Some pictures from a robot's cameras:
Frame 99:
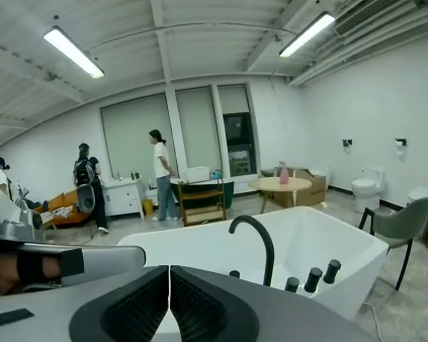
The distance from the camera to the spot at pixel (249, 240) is 108 cm.
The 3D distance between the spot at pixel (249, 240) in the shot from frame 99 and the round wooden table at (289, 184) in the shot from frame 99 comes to 63 cm.
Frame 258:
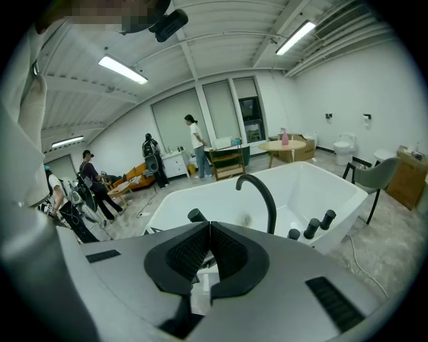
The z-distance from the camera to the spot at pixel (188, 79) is 213 cm.
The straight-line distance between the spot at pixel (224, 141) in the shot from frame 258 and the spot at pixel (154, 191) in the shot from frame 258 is 225 cm.
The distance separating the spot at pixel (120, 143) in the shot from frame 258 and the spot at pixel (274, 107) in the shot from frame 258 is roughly 545 cm.
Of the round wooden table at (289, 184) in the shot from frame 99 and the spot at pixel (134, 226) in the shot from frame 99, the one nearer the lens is the round wooden table at (289, 184) in the shot from frame 99.
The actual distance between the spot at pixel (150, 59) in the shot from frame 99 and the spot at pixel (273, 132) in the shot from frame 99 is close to 292 cm.
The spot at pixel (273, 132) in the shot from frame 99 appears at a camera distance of 358 cm.
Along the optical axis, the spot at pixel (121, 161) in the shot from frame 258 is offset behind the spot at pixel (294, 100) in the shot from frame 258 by 81 cm.
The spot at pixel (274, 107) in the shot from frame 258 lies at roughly 253 cm from the camera.
